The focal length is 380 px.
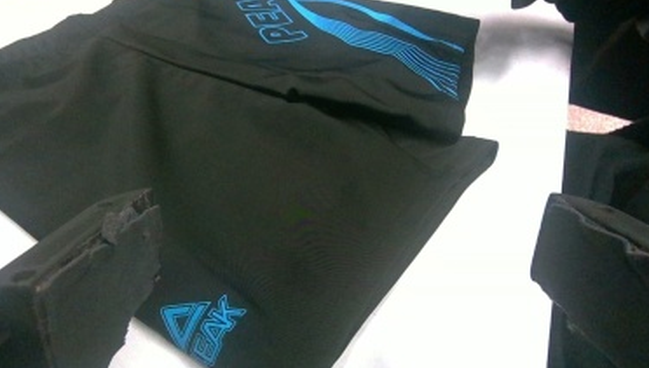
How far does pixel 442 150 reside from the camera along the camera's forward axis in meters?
0.247

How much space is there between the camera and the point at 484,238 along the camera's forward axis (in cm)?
20.6

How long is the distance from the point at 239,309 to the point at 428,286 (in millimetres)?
88

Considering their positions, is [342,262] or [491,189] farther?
[491,189]

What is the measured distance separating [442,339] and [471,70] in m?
0.251

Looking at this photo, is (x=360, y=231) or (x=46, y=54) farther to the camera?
(x=46, y=54)

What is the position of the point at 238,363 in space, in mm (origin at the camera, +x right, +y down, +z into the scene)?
(-33, 69, 143)

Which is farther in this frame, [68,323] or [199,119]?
[199,119]

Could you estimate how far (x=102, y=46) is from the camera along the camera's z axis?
0.287m

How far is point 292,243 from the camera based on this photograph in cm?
18.4

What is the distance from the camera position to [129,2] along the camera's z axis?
0.348 m

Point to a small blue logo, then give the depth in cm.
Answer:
[203,325], 14.9 cm

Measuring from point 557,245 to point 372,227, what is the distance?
12.1 cm

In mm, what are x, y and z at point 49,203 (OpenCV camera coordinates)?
(-139, 10, 185)

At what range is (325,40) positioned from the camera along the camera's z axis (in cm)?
32.9

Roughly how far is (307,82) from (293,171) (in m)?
0.076

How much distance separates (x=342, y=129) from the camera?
0.805 feet

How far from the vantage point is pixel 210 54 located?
0.966ft
